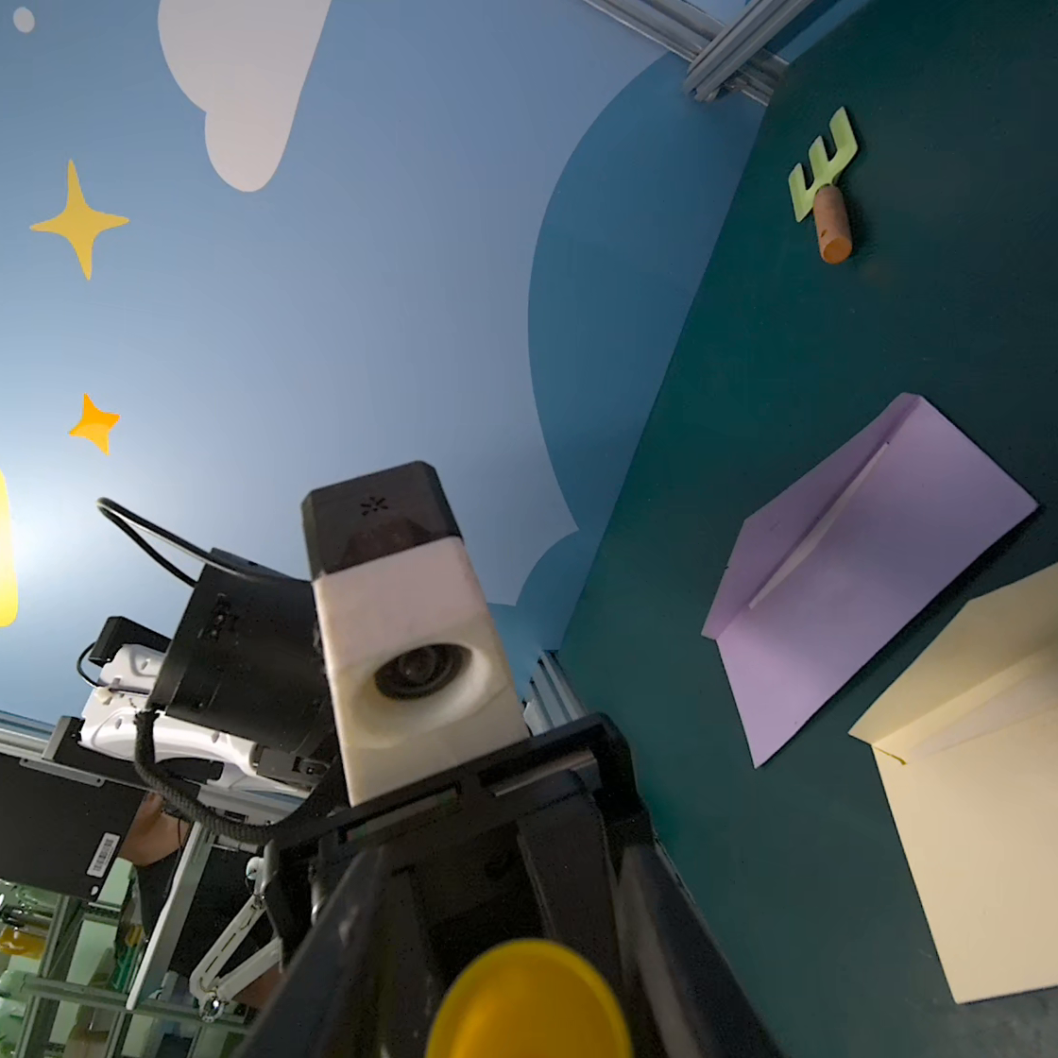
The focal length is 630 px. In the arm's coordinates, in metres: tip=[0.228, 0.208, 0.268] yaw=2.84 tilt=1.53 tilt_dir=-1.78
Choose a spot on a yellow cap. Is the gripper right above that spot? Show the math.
Yellow cap: at (527, 1056)
Spot straight below the gripper: (520, 896)
Offset right in the image ≈ 0.003 m
Offset up in the image ≈ -0.020 m
Image right, in the arm's axes = (cos(yaw), sin(yaw)) = (cos(2.84), sin(2.84)) = (-0.955, 0.297)
Image up, in the arm's axes = (-sin(yaw), cos(yaw)) = (-0.297, -0.955)
Move = offset right × image right + offset up × image up = 0.003 × (-0.955, 0.297) + (-0.020) × (-0.297, -0.955) = (0.003, 0.020) m
New position = tip + move = (0.228, 0.208) + (0.003, 0.020) = (0.231, 0.228) m
Length of the move = √(0.003² + 0.020²) = 0.02022 m
Lined up (within 0.02 m)? 0.02022 ≥ 0.02, so no
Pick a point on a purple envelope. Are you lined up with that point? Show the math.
Purple envelope: at (848, 553)
Spot straight below the gripper: (520, 896)
Offset right in the image ≈ -0.028 m, after correcting for the viewing angle (in raw pixels, the point is right of the landing spot)
Offset up in the image ≈ 0.287 m
Image right, in the arm's axes = (cos(yaw), sin(yaw)) = (cos(2.84), sin(2.84)) = (-0.955, 0.297)
Image up, in the arm's axes = (-sin(yaw), cos(yaw)) = (-0.297, -0.955)
Move = offset right × image right + offset up × image up = -0.028 × (-0.955, 0.297) + 0.287 × (-0.297, -0.955) = (-0.058, -0.282) m
New position = tip + move = (0.228, 0.208) + (-0.058, -0.282) = (0.170, -0.074) m
Length of the move = √((-0.058)² + (-0.282)²) = 0.288 m
Lined up (within 0.02 m)? 0.288 ≥ 0.02, so no
